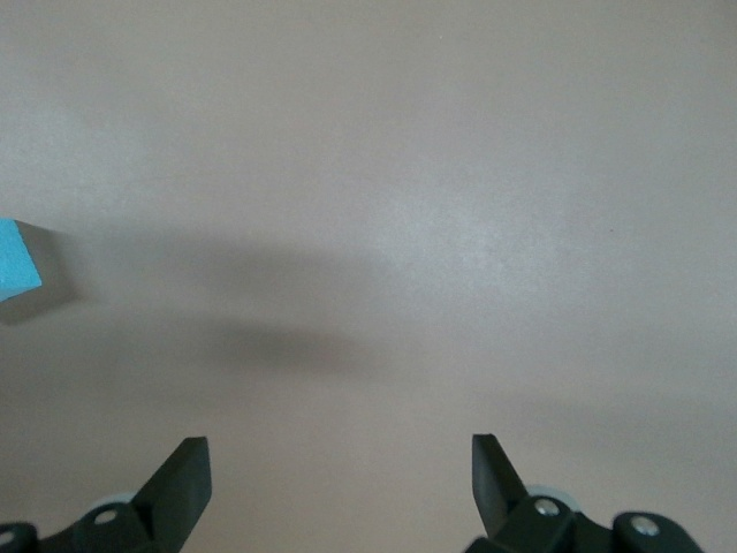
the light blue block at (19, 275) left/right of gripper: Left
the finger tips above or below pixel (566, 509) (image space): Above
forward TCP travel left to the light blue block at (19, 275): 18.9 cm
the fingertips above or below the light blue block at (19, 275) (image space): Below
